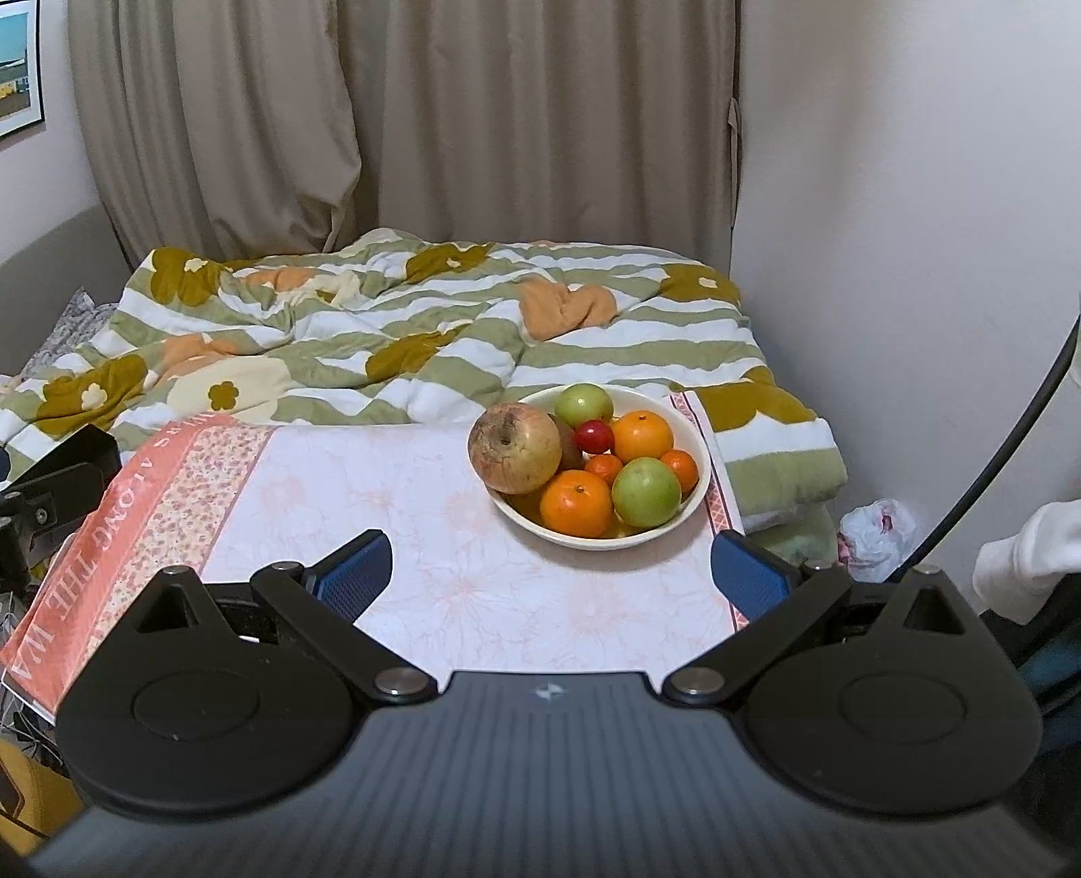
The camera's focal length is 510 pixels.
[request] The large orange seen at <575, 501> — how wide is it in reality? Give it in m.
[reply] From the image, the width of the large orange seen at <575, 501> is estimated at 0.05 meters.
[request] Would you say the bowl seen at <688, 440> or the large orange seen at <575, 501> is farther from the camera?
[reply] Between the bowl seen at <688, 440> and the large orange seen at <575, 501>, the more distant from the lens is the bowl.
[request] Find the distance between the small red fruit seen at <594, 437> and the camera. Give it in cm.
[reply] From the lens, the small red fruit seen at <594, 437> is about 43 centimeters away.
